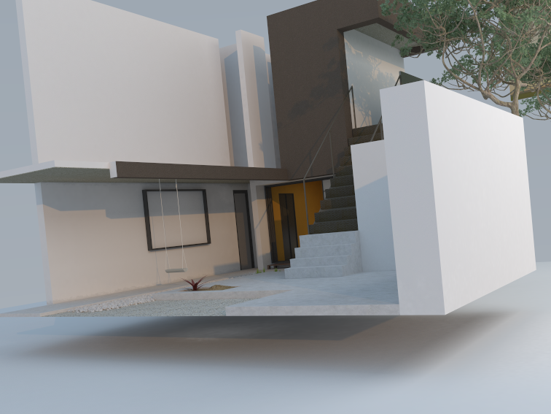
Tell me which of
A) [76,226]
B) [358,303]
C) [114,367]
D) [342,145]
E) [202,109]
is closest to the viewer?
[358,303]

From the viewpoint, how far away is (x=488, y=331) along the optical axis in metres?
8.64

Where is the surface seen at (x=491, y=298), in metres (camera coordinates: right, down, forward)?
(4.00, 1.68, 11.77)

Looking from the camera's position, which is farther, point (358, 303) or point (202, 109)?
point (202, 109)

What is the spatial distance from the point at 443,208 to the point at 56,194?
25.4 feet

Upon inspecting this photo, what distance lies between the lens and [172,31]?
14931 millimetres

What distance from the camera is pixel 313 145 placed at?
1433 cm

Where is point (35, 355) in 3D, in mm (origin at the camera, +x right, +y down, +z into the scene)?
(-3845, 2381, 10258)

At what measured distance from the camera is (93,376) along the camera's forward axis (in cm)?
820

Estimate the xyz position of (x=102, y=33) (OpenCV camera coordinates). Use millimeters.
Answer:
(-3472, -3460, 13172)

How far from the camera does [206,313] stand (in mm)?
8384

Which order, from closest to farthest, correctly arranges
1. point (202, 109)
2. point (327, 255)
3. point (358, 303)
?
1. point (358, 303)
2. point (327, 255)
3. point (202, 109)

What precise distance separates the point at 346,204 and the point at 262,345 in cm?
396

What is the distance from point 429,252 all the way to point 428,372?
131 cm

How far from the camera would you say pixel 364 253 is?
11.3m

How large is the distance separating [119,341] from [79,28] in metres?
6.10

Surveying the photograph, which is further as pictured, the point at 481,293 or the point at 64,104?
the point at 64,104

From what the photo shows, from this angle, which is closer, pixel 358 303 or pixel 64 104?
pixel 358 303

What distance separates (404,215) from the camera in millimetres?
6620

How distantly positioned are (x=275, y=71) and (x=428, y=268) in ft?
30.4

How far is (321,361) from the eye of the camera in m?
7.74

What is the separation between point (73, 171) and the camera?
34.1 feet

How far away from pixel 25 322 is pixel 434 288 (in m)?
11.8
